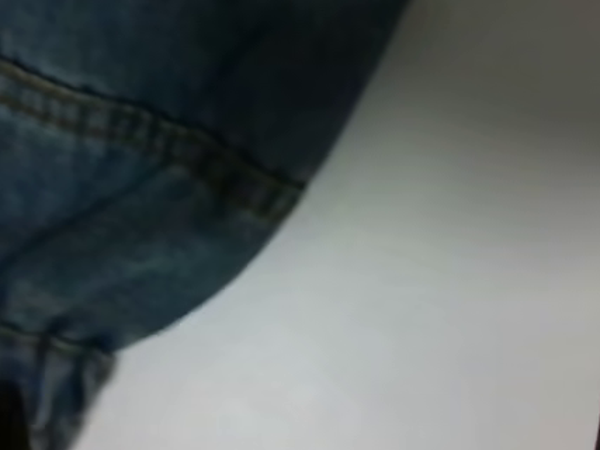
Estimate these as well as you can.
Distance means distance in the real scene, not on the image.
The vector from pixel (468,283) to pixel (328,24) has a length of 2 inches.
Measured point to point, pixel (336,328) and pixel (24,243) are 3 inches apart.
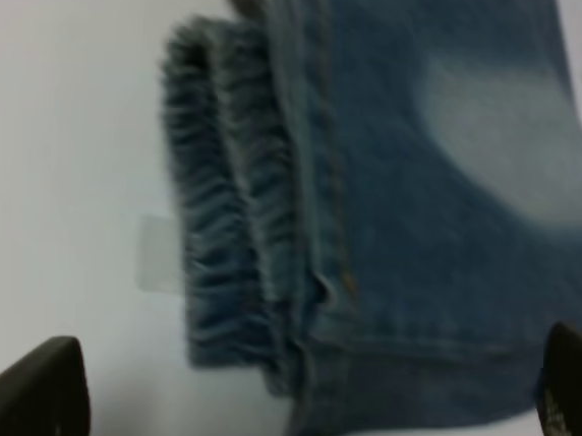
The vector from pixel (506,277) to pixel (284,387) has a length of 4 inches.
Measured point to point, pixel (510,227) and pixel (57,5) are 8 inches apart.
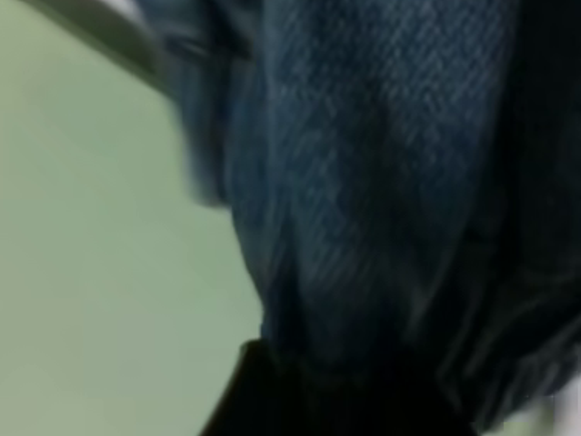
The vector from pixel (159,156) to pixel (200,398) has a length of 3 inches.
